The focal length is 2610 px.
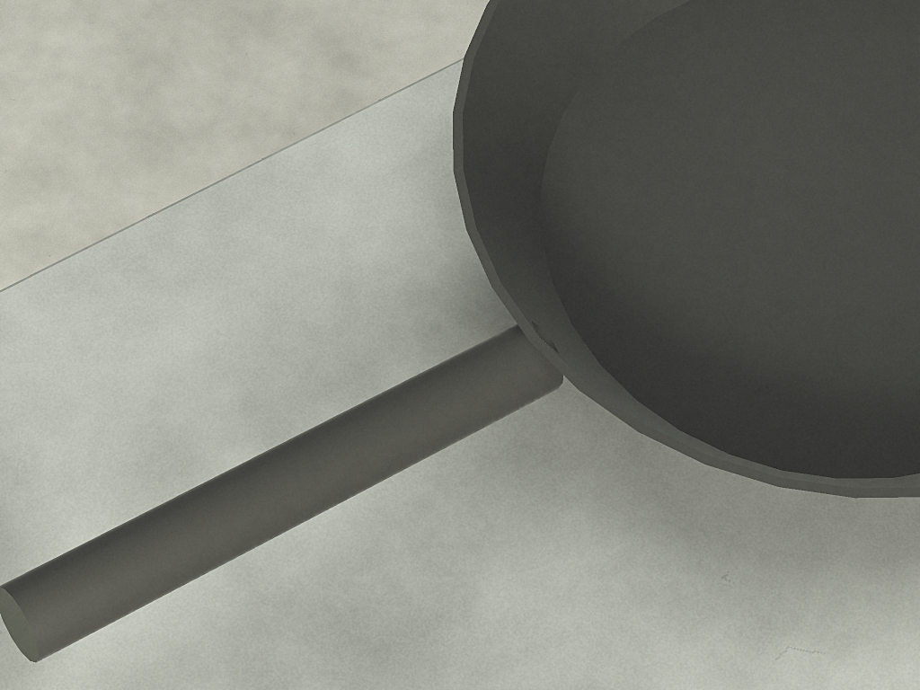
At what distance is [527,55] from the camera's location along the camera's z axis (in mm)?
813

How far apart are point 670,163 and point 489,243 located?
0.086 meters

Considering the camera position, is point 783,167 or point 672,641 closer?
point 672,641

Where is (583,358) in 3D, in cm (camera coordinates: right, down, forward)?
(3.6, 0.4, 76.8)

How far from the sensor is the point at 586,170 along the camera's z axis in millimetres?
818

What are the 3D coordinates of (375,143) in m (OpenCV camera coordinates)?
(-0.027, -0.064, 0.829)

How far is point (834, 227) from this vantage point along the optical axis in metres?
0.807

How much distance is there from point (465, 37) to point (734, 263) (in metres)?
1.043

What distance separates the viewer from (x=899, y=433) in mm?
771

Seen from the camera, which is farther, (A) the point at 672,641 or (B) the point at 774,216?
(B) the point at 774,216

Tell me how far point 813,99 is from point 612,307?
0.333ft

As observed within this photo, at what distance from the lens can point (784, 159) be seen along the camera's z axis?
820 millimetres

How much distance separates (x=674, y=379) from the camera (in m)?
0.781

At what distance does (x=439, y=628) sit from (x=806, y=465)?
11.8 centimetres

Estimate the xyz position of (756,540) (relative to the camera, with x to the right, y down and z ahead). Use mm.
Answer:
(86, 57, 758)

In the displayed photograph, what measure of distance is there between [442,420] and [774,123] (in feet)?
0.566

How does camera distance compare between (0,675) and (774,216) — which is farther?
(774,216)

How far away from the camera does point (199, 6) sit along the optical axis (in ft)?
6.030

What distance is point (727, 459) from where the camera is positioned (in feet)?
2.399

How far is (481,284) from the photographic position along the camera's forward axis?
0.803 meters

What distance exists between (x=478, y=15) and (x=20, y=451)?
109.9 cm
